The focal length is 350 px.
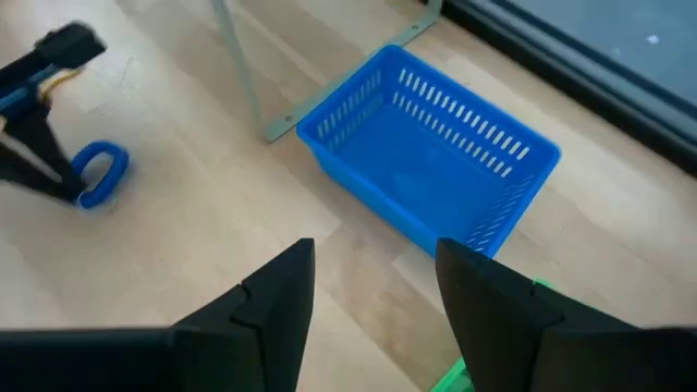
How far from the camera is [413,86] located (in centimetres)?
29.1

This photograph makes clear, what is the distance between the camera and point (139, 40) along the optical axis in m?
0.35

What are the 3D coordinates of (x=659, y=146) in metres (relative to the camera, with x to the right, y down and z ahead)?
(0.273, -0.042, 0.307)

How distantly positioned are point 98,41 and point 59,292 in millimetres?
177

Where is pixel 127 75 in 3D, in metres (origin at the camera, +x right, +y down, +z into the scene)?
(-0.209, -0.113, 0.335)

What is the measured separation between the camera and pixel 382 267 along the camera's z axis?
0.27 meters

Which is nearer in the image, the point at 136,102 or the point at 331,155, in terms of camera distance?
the point at 331,155

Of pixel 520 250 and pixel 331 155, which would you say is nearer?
pixel 331 155

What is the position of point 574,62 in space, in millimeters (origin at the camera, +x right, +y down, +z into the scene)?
(216, -125, 333)

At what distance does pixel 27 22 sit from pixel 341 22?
321mm

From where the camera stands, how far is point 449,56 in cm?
35.4

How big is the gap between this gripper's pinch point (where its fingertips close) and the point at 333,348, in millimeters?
158

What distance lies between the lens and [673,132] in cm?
30.2

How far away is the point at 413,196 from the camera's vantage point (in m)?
0.29

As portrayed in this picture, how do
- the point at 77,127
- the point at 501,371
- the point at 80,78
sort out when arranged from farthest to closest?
the point at 80,78 > the point at 77,127 > the point at 501,371

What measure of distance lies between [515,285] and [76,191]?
1.026ft

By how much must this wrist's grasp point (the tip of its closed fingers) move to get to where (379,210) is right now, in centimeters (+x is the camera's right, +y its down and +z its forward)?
(1.4, -0.6, 15.6)

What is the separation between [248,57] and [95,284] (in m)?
0.24

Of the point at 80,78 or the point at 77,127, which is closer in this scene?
the point at 77,127

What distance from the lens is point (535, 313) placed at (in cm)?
6.4

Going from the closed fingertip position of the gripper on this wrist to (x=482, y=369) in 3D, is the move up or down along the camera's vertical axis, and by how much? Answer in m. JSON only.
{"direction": "down", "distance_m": 0.021}

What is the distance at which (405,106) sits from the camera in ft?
1.02

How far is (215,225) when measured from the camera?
0.903ft

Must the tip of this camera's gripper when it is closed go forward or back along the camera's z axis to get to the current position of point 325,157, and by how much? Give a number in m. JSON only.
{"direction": "forward", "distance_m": 0.133}

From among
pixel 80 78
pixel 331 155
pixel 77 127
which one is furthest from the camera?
pixel 80 78

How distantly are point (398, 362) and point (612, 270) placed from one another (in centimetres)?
17.9

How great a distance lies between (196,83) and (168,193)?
11.4 cm
